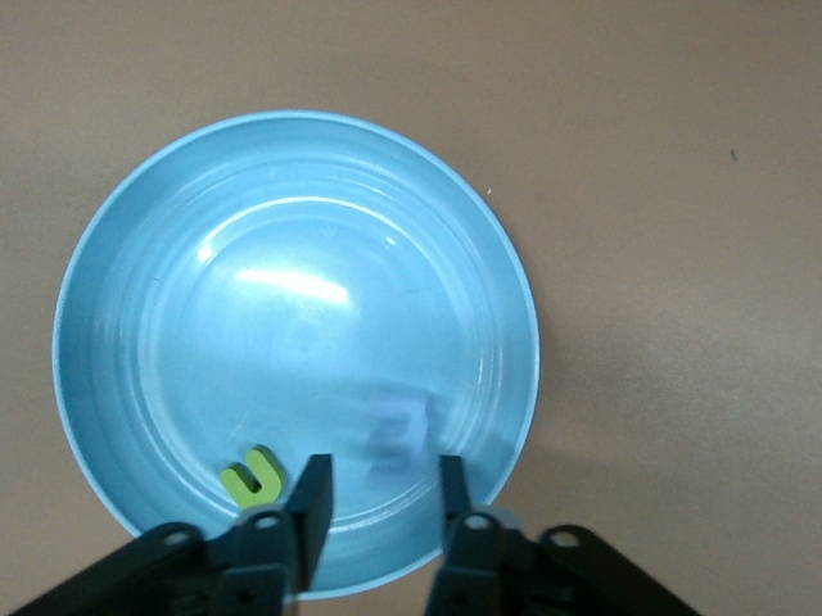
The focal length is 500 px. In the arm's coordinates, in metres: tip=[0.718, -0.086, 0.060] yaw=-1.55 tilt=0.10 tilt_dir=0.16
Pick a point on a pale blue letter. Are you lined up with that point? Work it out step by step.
Pale blue letter: at (396, 435)
Going straight down, the gripper lands at: (394, 454)
Gap right in the image ≈ 0.001 m
Gap up in the image ≈ 0.008 m
Image right, in the arm's axes = (cos(yaw), sin(yaw)) = (cos(-1.55), sin(-1.55)) = (0.021, -1.000)
Image up, in the arm's axes = (-sin(yaw), cos(yaw)) = (1.000, 0.021)
Move = gap right × image right + gap up × image up = 0.001 × (0.021, -1.000) + 0.008 × (1.000, 0.021) = (0.008, -0.001) m
Target = tip + move = (0.718, -0.086) + (0.008, -0.001) = (0.726, -0.087) m
Length of the move = √(0.008² + (-0.001)²) = 0.008 m
Lined up (within 0.02 m)? 0.008 < 0.02, so yes
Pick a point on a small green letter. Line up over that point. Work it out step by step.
Small green letter: at (251, 476)
Going straight down, the gripper lands at: (394, 454)
Gap right in the image ≈ -0.064 m
Gap up in the image ≈ -0.010 m
Image right, in the arm's axes = (cos(yaw), sin(yaw)) = (cos(-1.55), sin(-1.55)) = (0.021, -1.000)
Image up, in the arm's axes = (-sin(yaw), cos(yaw)) = (1.000, 0.021)
Move = gap right × image right + gap up × image up = -0.064 × (0.021, -1.000) + (-0.010) × (1.000, 0.021) = (-0.011, 0.064) m
Target = tip + move = (0.718, -0.086) + (-0.011, 0.064) = (0.707, -0.022) m
Length of the move = √((-0.011)² + 0.064²) = 0.065 m
Lined up before the move (within 0.02 m)? 0.065 ≥ 0.02, so no
